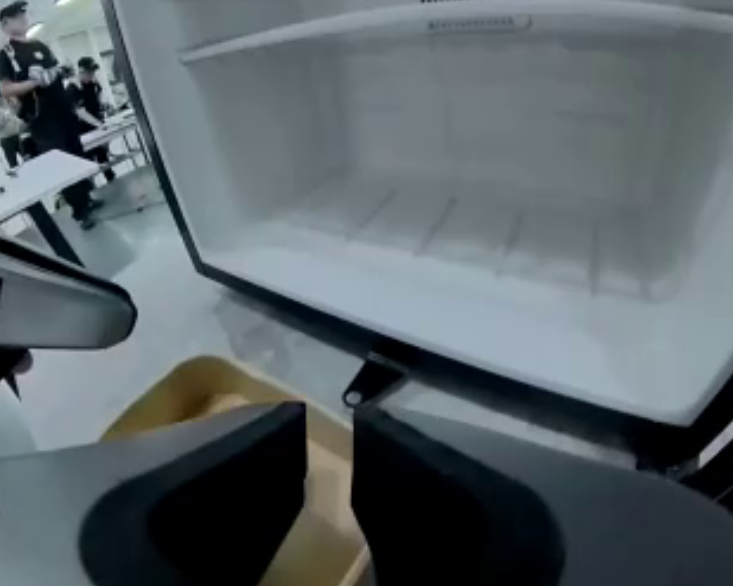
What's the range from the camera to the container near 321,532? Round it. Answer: It's 19 cm away.
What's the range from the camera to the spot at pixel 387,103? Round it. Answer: It's 34 cm away.
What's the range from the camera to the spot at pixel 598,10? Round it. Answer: It's 10 cm away.
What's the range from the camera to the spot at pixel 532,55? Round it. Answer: It's 25 cm away.
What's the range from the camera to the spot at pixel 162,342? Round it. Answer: It's 31 cm away.
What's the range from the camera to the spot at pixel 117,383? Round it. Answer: It's 28 cm away.
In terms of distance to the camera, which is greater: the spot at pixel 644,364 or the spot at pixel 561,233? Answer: I think the spot at pixel 561,233.
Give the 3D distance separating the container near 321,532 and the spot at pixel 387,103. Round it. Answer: It comes to 37 cm.
